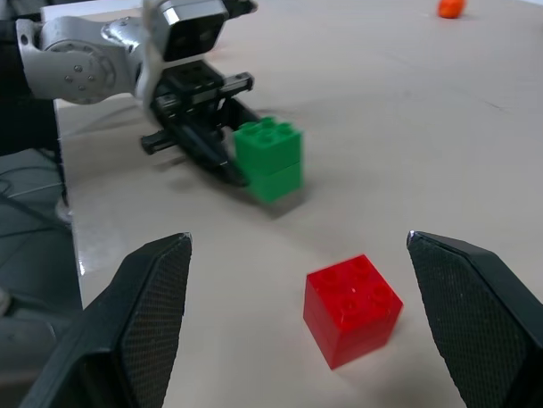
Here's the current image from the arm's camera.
<question>Can you tell how far point 168,341 is from the camera?
[A] 3.9 centimeters
[B] 7.8 centimeters</question>
<answer>B</answer>
<question>Can you tell how far point 248,125 is from the camera?
[A] 38.0 centimeters
[B] 21.7 centimeters
[C] 66.7 centimeters
[D] 117.0 centimeters</question>
<answer>B</answer>
<question>Can you tell how far point 8,52 is from the camera?
[A] 43.0 centimeters
[B] 8.7 centimeters
[C] 14.8 centimeters
[D] 25.2 centimeters</question>
<answer>D</answer>
<question>Can you tell how far point 300,189 is from the camera?
[A] 8.7 centimeters
[B] 25.5 centimeters
[C] 14.9 centimeters</question>
<answer>B</answer>
<question>Can you tell how far point 73,159 is from the camera?
[A] 29.8 centimeters
[B] 58.5 centimeters</question>
<answer>A</answer>
<question>Can you tell how far point 96,64 is from the camera?
[A] 26.7 centimeters
[B] 12.2 centimeters</question>
<answer>A</answer>
<question>For this image, determine the depth of point 226,95.
[A] 26.9 centimeters
[B] 50.0 centimeters
[C] 92.9 centimeters
[D] 172.5 centimeters</question>
<answer>A</answer>
